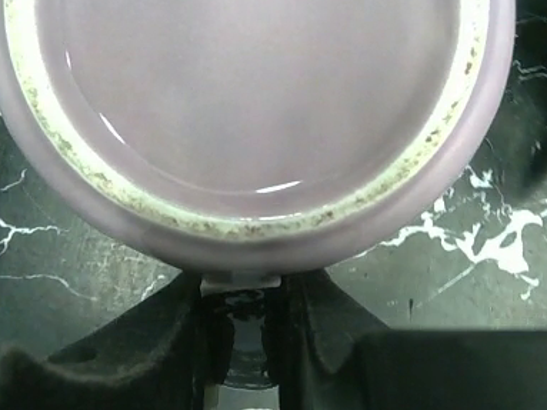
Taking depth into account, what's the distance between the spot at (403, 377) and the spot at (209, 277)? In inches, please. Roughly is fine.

I'd say 3 inches.

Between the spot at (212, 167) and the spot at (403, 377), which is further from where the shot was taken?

The spot at (212, 167) sits farther back.

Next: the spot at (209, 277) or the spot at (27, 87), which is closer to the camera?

the spot at (27, 87)

